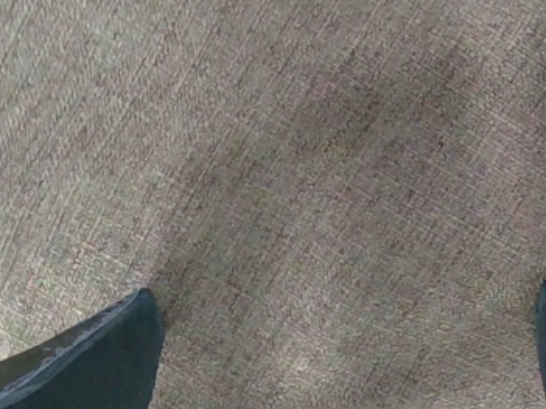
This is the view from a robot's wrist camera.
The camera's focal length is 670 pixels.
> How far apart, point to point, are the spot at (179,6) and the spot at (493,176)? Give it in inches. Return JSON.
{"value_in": 3.0}
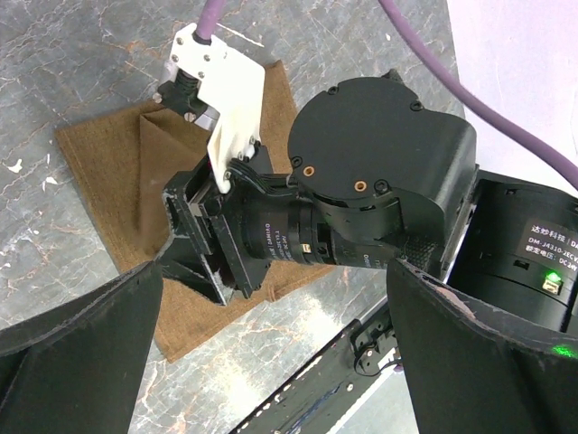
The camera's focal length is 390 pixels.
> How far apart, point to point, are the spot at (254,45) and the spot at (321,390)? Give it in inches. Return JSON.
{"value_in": 17.1}
